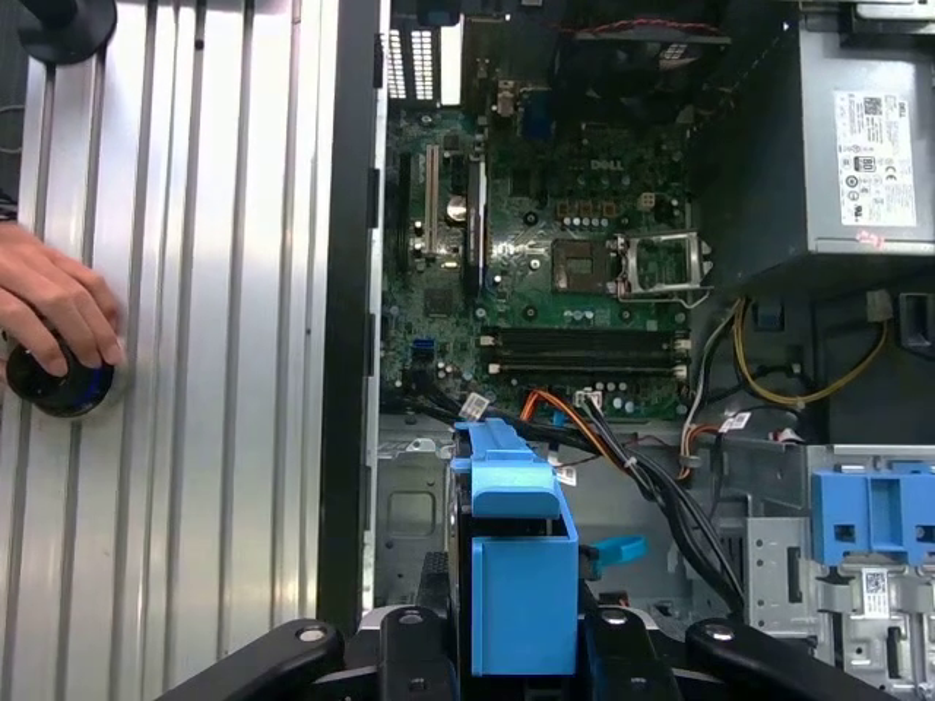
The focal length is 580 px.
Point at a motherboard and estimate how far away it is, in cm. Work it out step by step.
Pixel: (520, 288)
Endpoints: (524, 399), (551, 132)
Size in the image = sqrt((551 - 524)^2 + (399 - 132)^2) = 268 px
Actual size ≈ 21.5 cm
Distance from the camera = focal length * actual size / size in the image = 580 * 21.5 / 268 = 46.5 cm
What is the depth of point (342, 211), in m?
0.29
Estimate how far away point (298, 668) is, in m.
0.10
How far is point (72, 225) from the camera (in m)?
0.46
